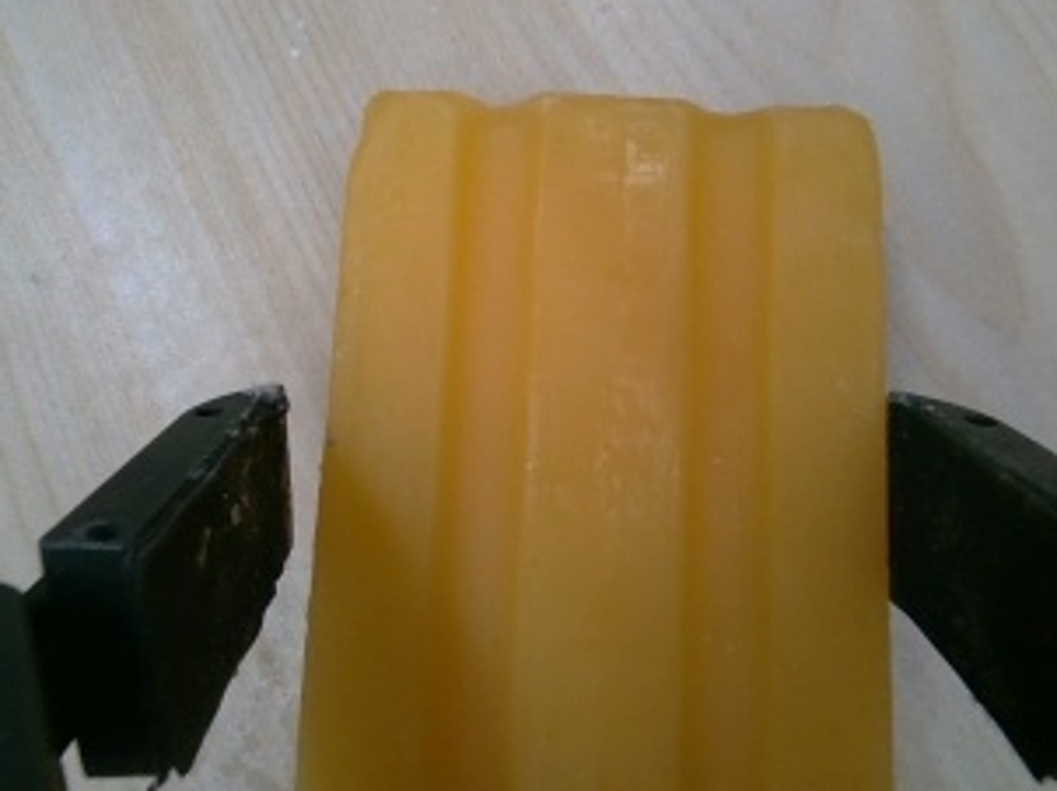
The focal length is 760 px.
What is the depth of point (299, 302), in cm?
13.1
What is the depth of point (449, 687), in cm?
9.2
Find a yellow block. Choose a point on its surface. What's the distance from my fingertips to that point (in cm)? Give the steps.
Where the fingertips would meet: at (562, 429), depth ≈ 11.2 cm
Yellow block: at (600, 610), depth ≈ 9.2 cm
Ahead = object depth - fingertip depth = 9.2 - 11.2 = -2.0 cm
Right of the fingertips ≈ 0.3 cm
Down from the fingertips ≈ 2.0 cm
Straight-line distance = sqrt(ahead^2 + right^2 + down^2) = sqrt((-2.0)^2 + 0.3^2 + 2.0^2) = 2.8 cm
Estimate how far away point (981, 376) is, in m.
0.13
